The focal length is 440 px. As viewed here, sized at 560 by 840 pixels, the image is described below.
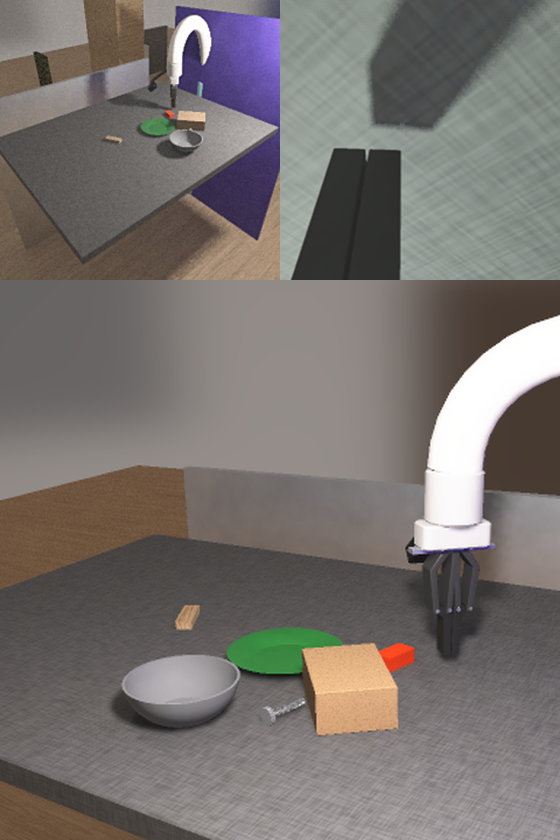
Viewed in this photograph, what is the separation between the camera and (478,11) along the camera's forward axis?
0.107 metres

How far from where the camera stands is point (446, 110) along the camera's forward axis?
12.8cm

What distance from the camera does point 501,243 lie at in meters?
0.167

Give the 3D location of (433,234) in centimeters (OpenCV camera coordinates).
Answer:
(0.5, 3.5, 16.6)

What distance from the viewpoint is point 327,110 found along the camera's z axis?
13.0 centimetres

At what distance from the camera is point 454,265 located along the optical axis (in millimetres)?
179

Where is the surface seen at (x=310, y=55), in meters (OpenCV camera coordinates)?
(-0.029, -0.023, 0.118)

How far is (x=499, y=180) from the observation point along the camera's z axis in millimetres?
145

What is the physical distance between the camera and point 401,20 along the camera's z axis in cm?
11.0

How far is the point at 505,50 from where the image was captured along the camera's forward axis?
0.114 metres

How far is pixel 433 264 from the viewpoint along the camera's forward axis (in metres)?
0.179
